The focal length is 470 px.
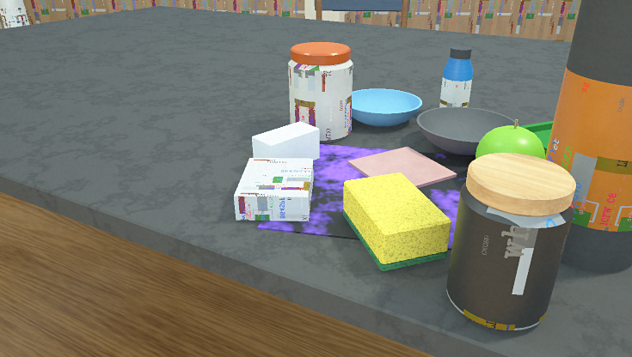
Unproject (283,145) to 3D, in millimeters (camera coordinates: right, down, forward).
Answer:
(-37, -37, 533)

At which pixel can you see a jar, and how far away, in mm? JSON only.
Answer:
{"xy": [509, 239], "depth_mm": 290}

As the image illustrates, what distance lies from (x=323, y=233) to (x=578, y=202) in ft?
0.703

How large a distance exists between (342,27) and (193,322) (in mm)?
956

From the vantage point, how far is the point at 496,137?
0.487 m

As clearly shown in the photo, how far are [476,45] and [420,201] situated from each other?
3.043 ft

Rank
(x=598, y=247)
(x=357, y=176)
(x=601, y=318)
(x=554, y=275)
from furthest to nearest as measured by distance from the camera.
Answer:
(x=357, y=176) > (x=598, y=247) > (x=601, y=318) > (x=554, y=275)

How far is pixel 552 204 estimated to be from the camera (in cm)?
27.9

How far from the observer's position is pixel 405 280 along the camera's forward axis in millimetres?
378

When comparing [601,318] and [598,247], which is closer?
[601,318]

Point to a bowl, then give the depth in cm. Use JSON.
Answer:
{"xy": [460, 127], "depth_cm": 64.8}

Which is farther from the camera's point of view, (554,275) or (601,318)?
(601,318)

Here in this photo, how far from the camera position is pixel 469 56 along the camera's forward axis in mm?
664

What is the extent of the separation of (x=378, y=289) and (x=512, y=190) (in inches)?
5.38

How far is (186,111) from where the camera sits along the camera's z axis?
2.453 feet

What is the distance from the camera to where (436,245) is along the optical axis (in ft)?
1.278

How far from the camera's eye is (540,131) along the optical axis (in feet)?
2.151

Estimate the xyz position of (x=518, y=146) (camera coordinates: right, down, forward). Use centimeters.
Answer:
(20.6, -3.3, 47.3)

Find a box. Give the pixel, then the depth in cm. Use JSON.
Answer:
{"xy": [275, 190], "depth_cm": 45.3}

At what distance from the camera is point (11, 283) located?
135.0 cm
